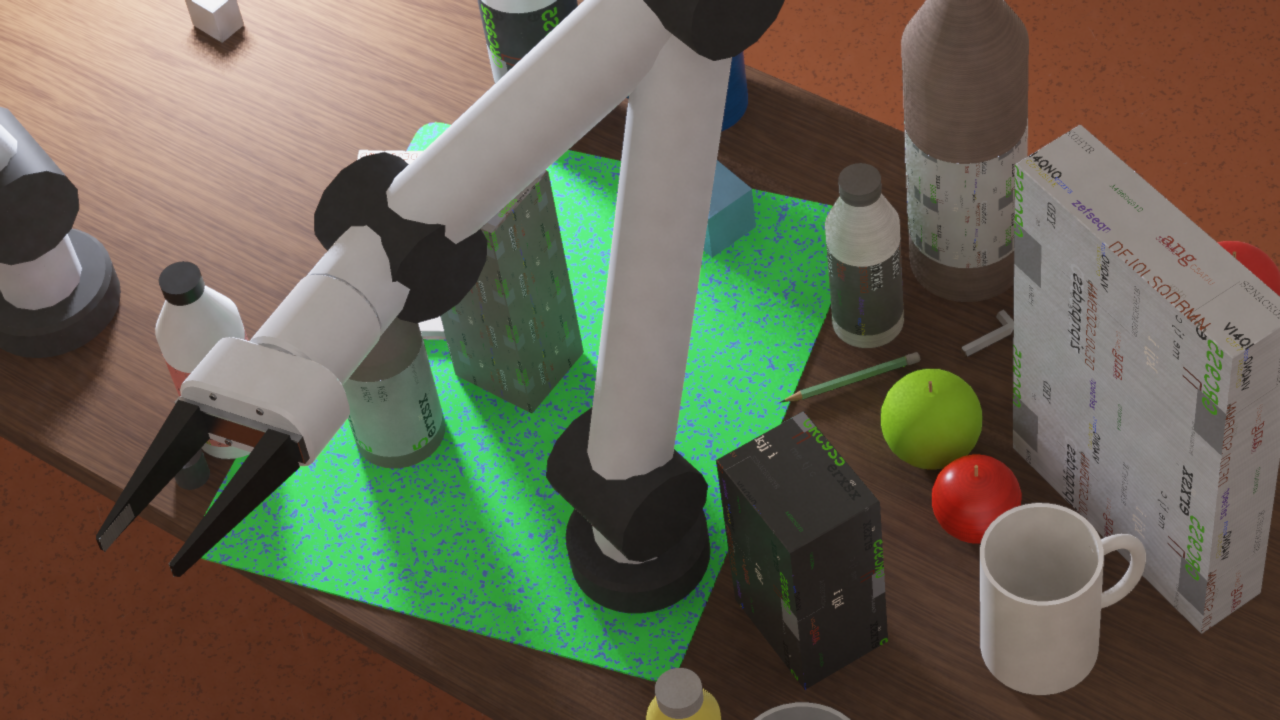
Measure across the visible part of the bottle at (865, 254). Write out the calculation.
Real size: about 5.2 cm
Edge pixels: (827, 257), (900, 253)
Size in the image = sqrt((900 - 827)^2 + (257 - 253)^2) = 73 px
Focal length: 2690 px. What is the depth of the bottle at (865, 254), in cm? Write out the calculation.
Distance = focal length * real size / size in the image = 2690 * 5.2 / 73 = 191.6 cm
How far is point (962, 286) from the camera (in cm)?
200.7
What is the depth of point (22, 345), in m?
2.07
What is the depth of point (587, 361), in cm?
202.1
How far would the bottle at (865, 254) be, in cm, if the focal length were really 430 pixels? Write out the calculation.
Distance = focal length * real size / size in the image = 430 * 5.2 / 73 = 30.6 cm
